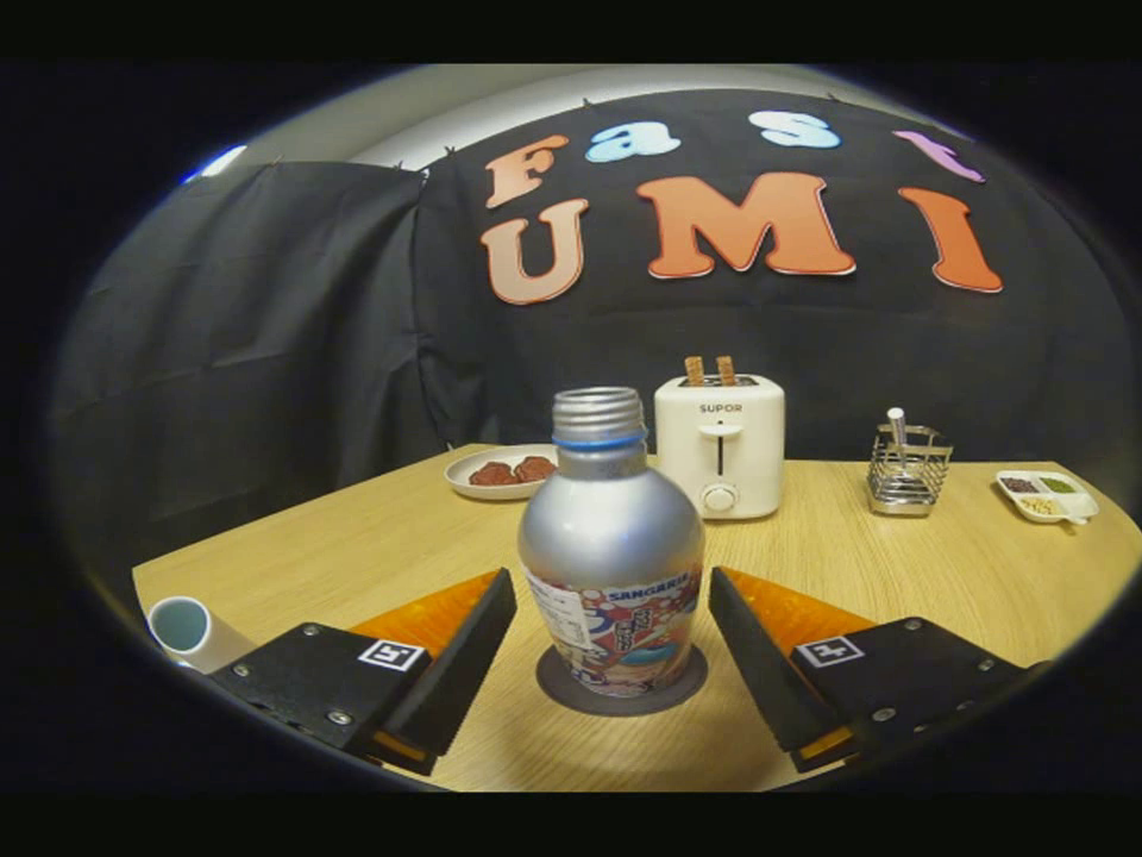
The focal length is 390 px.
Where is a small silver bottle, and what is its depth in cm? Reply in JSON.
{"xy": [614, 537], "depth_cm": 12.8}
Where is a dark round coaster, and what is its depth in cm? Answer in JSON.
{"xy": [566, 692], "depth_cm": 16.8}
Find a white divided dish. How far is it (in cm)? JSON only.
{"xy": [508, 454], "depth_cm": 66.6}
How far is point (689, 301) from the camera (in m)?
0.653
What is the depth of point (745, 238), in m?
0.563
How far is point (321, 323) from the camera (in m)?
0.675
